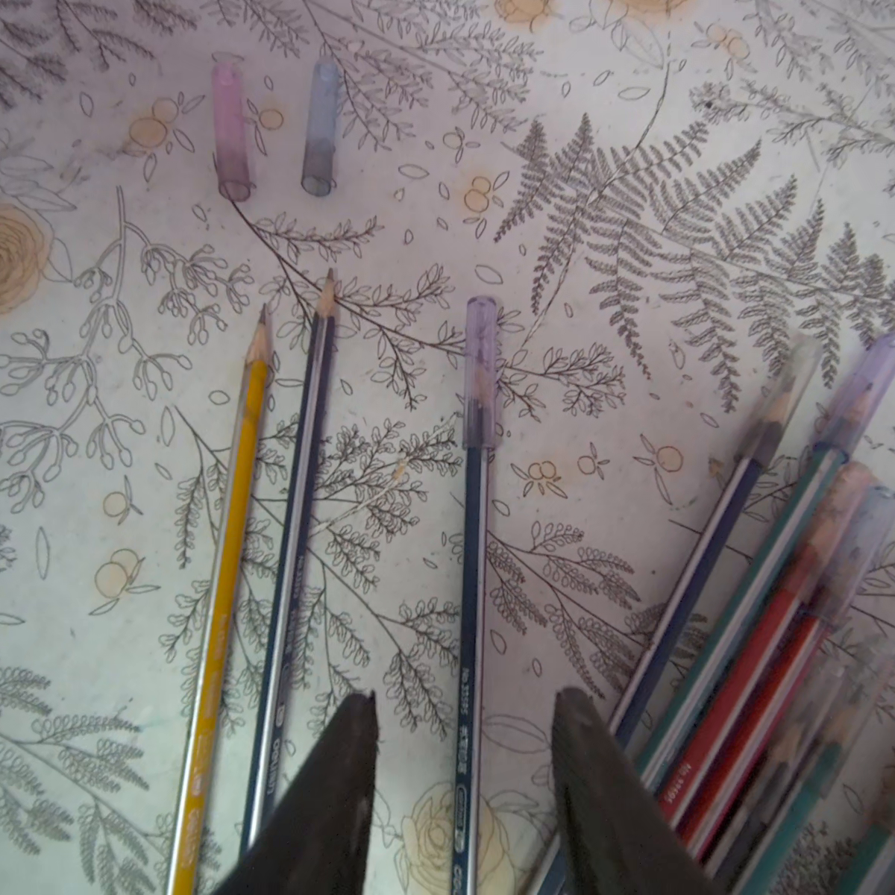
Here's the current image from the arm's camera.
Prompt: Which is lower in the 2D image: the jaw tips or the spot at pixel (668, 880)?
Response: the spot at pixel (668, 880)

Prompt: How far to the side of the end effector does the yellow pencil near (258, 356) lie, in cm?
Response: 6.4 cm left

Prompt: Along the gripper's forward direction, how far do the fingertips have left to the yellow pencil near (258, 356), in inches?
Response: about 3.4 in

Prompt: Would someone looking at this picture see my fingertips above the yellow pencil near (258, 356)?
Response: no

